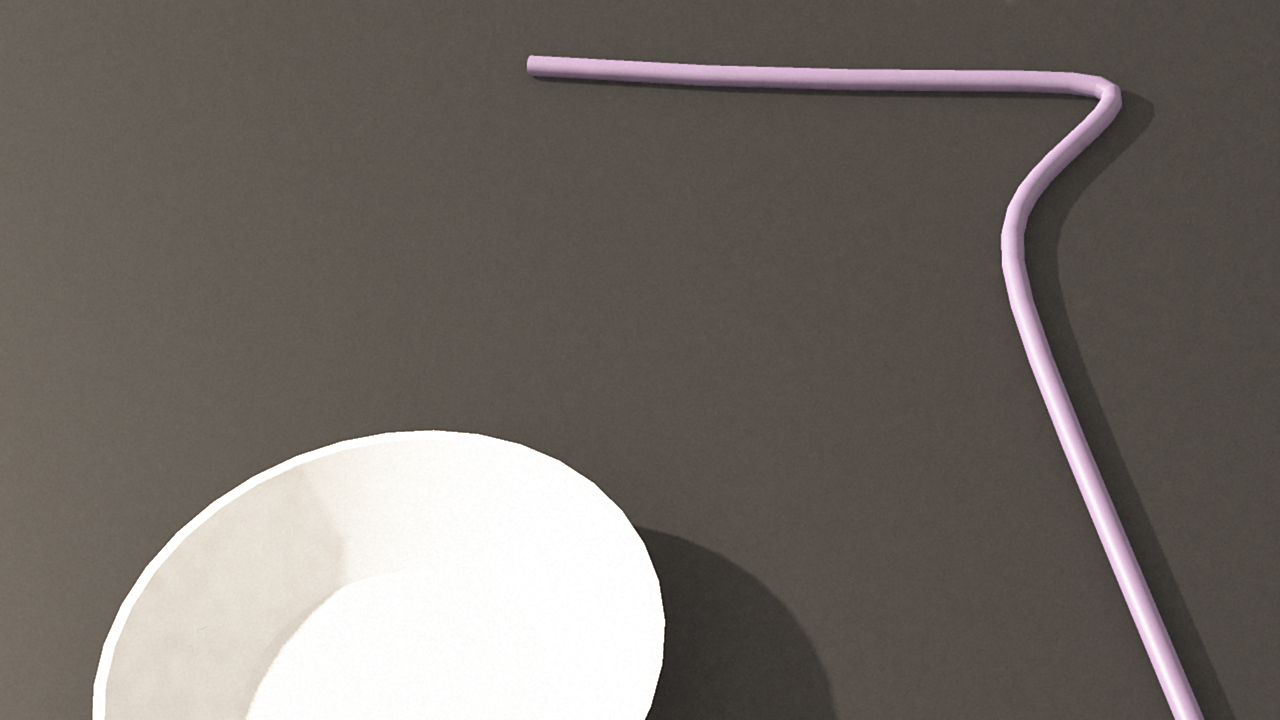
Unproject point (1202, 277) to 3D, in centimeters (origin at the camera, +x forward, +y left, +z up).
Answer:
(71.2, -16.1, 2.4)

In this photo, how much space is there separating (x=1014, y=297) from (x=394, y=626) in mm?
199

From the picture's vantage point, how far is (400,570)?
0.679 meters

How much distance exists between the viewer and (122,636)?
2.142 ft

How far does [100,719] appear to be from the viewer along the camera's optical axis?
2.084 feet

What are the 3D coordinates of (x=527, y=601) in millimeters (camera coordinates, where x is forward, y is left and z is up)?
(664, 30, -64)

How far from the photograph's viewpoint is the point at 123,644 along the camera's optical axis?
65.2 cm

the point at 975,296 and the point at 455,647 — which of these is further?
the point at 975,296

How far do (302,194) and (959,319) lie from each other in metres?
0.218

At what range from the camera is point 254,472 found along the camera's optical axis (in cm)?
71.7

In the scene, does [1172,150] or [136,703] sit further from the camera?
[1172,150]

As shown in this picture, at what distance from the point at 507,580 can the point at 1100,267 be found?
0.197 meters

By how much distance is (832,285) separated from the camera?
732 millimetres

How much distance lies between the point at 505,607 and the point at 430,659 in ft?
0.081

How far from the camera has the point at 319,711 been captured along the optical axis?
2.138ft

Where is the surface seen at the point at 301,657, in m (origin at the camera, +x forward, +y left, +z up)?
(0.664, 0.090, -0.080)

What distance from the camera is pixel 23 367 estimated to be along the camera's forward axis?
76.0 centimetres

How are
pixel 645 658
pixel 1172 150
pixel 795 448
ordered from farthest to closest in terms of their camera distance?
pixel 1172 150 → pixel 795 448 → pixel 645 658

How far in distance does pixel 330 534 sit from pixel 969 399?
0.595ft

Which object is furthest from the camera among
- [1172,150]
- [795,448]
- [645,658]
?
[1172,150]

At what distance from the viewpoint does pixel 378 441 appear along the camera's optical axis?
685mm

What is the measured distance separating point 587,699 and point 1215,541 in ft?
0.555
